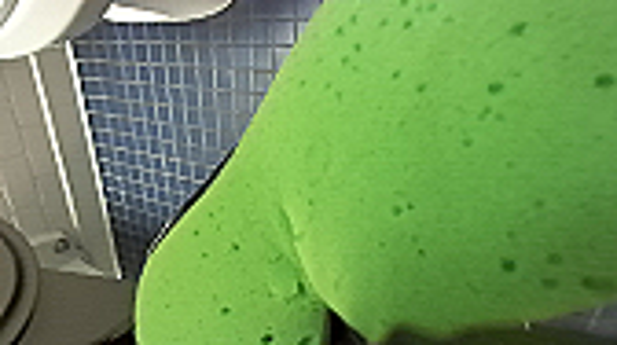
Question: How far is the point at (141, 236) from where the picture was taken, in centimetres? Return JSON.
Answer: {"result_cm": 110.5}

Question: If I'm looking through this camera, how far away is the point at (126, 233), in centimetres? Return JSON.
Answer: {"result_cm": 113.6}

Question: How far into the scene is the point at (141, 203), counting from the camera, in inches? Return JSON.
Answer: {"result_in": 41.0}

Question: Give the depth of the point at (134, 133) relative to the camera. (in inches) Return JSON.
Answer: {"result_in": 37.4}

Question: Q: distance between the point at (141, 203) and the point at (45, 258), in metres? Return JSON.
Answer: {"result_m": 0.313}

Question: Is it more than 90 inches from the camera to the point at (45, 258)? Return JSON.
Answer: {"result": false}

